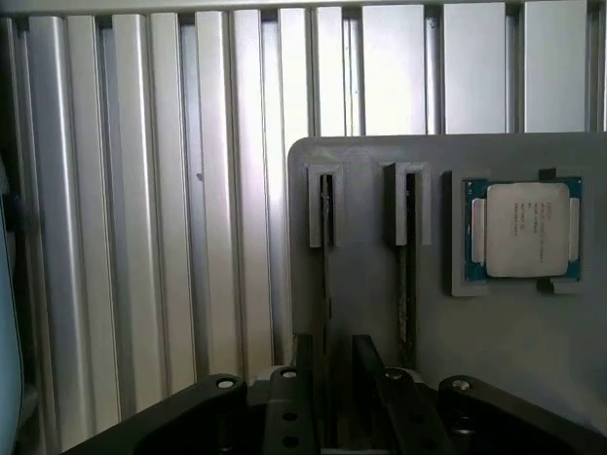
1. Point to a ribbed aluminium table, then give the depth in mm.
[169, 237], 194 millimeters
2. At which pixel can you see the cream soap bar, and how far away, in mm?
I don't see the cream soap bar anywhere in the frame.
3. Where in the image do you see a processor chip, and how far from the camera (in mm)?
[527, 229], 170 millimeters
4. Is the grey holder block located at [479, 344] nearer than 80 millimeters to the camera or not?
Nope
